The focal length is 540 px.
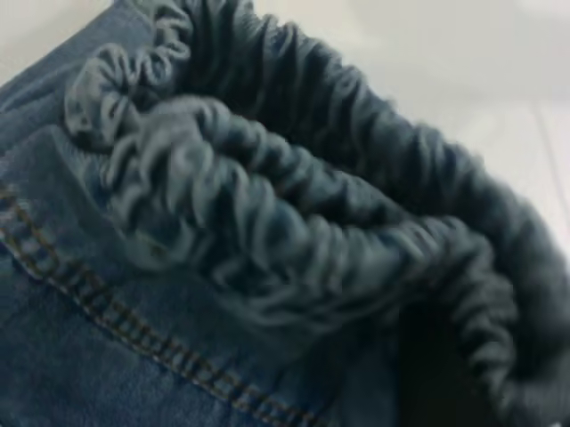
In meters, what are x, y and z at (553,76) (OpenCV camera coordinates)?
(0.167, -0.092, 0.351)

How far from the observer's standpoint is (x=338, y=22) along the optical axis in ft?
0.95

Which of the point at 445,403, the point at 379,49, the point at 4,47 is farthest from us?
the point at 379,49

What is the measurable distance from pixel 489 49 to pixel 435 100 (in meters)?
0.06

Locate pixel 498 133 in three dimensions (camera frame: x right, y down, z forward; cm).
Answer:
(12.0, -5.0, 31.8)

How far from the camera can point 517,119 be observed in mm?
328

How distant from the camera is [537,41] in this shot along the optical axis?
35.3 centimetres

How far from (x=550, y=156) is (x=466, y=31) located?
3.56 inches

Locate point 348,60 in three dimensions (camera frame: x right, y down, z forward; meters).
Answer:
(0.030, -0.084, 0.287)

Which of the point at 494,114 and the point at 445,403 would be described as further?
the point at 494,114

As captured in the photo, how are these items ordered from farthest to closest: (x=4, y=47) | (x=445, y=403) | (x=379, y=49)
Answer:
(x=379, y=49), (x=4, y=47), (x=445, y=403)

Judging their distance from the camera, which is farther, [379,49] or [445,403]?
[379,49]

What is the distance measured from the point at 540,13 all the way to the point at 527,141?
0.10 metres

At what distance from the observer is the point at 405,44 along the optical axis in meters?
0.30

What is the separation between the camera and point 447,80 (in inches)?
12.24

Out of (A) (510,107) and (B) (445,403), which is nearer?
(B) (445,403)

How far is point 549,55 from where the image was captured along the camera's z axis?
0.35 metres

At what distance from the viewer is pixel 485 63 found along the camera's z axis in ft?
1.07

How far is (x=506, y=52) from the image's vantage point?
33.8 centimetres

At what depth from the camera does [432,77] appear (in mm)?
306

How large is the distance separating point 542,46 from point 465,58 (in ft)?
0.23

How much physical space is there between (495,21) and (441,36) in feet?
0.16

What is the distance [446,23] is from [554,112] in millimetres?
90
